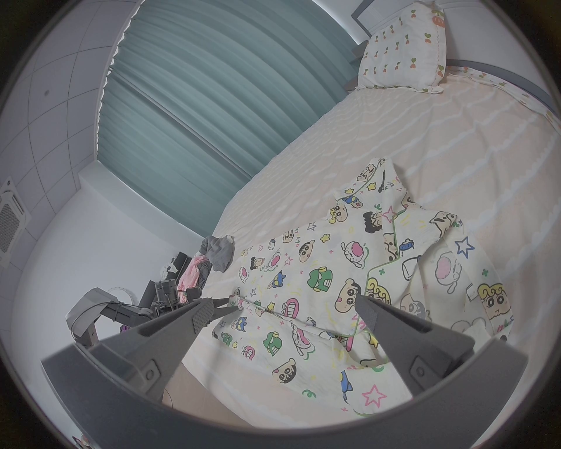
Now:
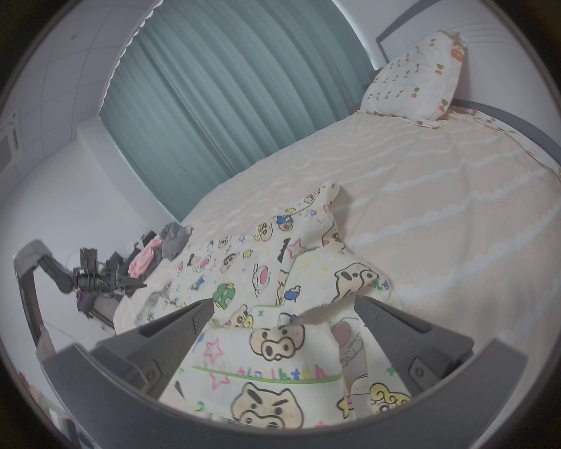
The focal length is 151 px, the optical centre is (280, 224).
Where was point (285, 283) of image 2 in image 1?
[394, 240]
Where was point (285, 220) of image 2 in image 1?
[351, 199]
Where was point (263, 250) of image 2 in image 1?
[342, 229]
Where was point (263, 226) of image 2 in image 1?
[336, 208]
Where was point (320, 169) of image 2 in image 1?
[357, 150]
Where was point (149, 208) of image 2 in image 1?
[172, 232]
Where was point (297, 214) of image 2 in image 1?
[358, 192]
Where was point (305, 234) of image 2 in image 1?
[393, 202]
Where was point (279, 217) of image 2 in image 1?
[344, 199]
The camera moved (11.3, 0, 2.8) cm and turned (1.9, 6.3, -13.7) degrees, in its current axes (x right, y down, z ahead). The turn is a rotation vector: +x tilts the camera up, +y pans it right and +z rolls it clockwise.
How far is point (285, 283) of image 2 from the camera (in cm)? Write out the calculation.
Same point in image 1: (394, 240)
Lens distortion: too large to triangulate
Depth ~ 14.9 cm
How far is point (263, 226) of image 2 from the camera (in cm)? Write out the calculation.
Same point in image 1: (336, 208)
Lens distortion: small
Without the rotation = (336, 208) rotated by (-1.9, -6.3, 13.7) degrees = (319, 225)
Parallax in x = 319 - 263 = 56 px
Pixels from centre = 319 - 280 = 39 px
Depth = (focal length * move right - pixels from centre * move ahead) / parallax = (151 * 11.3 - 39 * 2.8) / 56 = (1706.3 - 109.2) / 56 = 1597.1 / 56 = 28.5 cm
